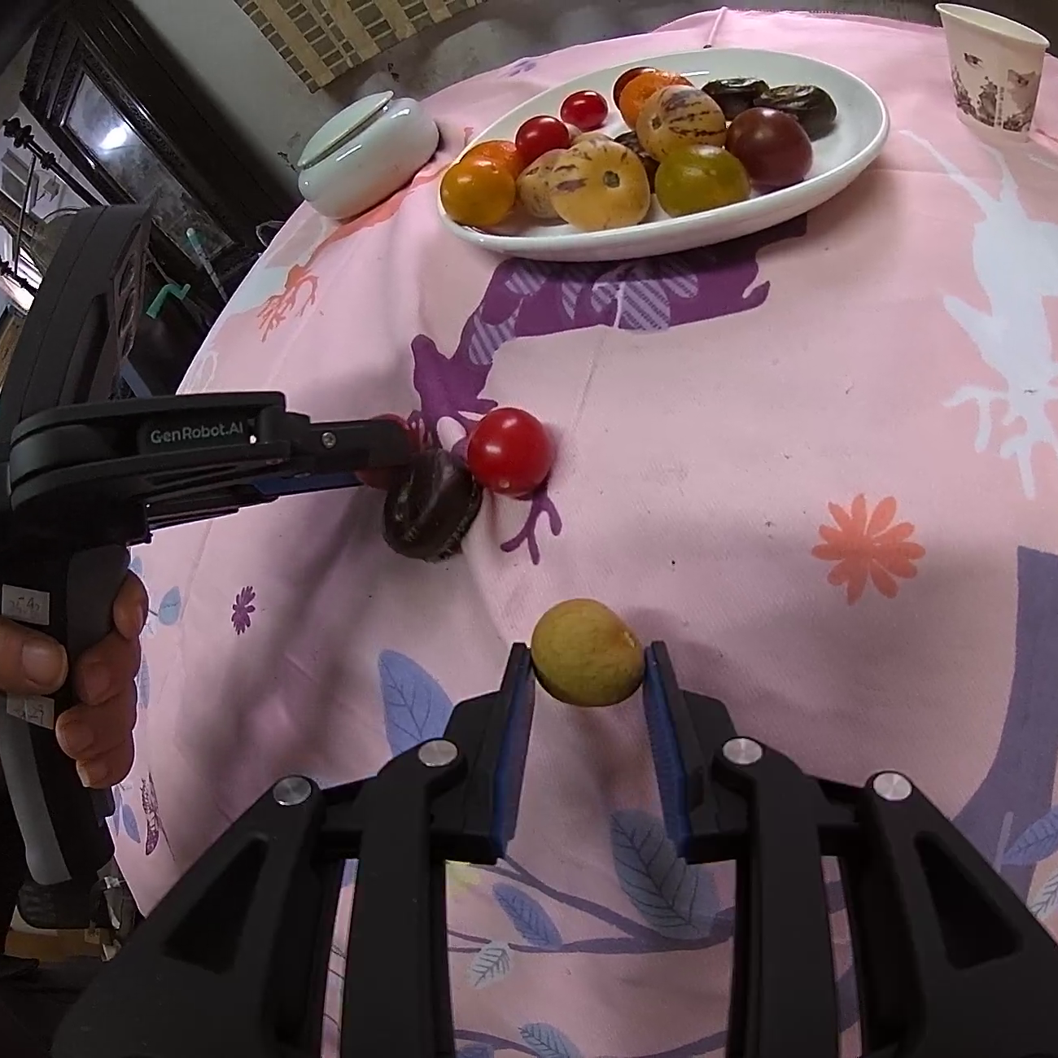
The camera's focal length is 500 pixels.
| nearer of the white lidded jar and the white oval plate | the white oval plate |
| object width the free tomato | 3.0cm |
| spatial distance the small yellow-tan round fruit located at 587,668 to the dark fruit located at 430,517 | 8.2cm |
| the small yellow-tan round fruit located at 587,668 physical width | 2.6cm |
| the white lidded jar located at 366,155 → the white oval plate located at 851,137 length | 36.3cm |
